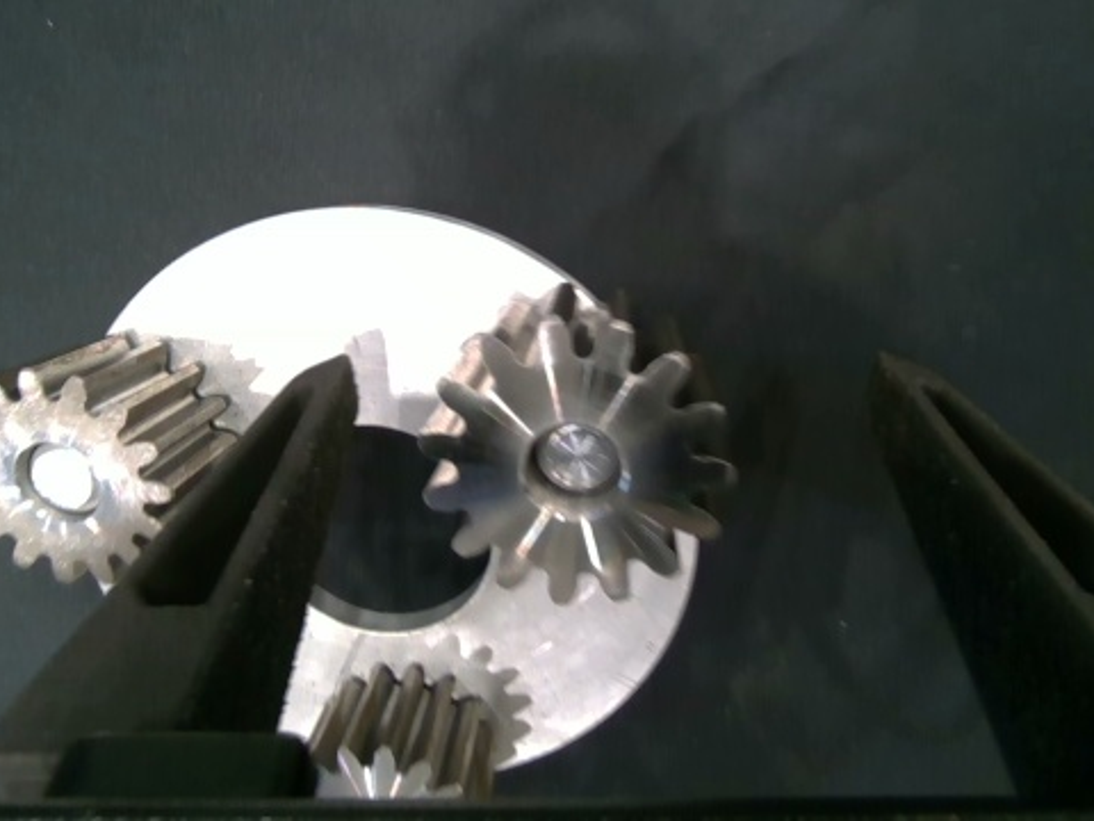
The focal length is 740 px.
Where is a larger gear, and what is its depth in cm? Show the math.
Position in the image: (55, 466)
Edge pixels: (2, 535), (160, 343)
Span in pixels = √((160 − 2)² + (535 − 343)²) = 249 px
Physical span ≈ 4.7 cm
Depth = focal length × physical span / span in pixels = 740 × 4.7 / 249 = 14.0 cm
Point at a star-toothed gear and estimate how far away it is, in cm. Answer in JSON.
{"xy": [580, 466], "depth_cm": 11.0}
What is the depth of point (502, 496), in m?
0.113
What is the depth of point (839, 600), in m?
0.164
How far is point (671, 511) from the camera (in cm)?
11.0
